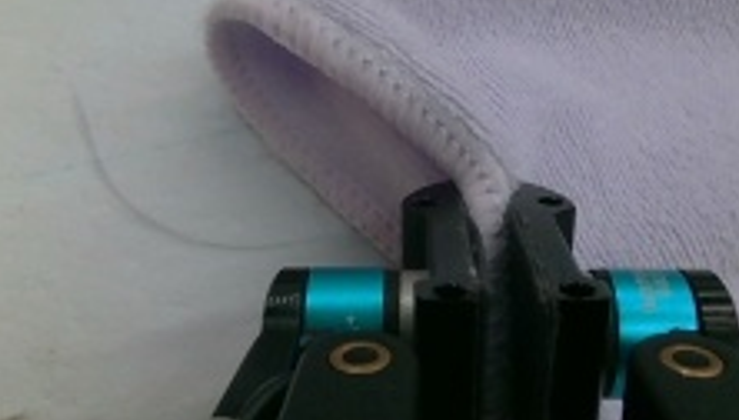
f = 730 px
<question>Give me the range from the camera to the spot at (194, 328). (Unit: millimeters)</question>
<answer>about 107 mm</answer>
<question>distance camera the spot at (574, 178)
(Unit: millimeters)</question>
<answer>about 113 mm</answer>
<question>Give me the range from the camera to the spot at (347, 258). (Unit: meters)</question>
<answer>about 0.099 m</answer>
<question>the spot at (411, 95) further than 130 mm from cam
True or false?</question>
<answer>false</answer>
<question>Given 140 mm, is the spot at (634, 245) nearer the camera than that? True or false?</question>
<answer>true</answer>
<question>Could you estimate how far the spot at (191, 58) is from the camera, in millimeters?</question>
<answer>about 133 mm</answer>
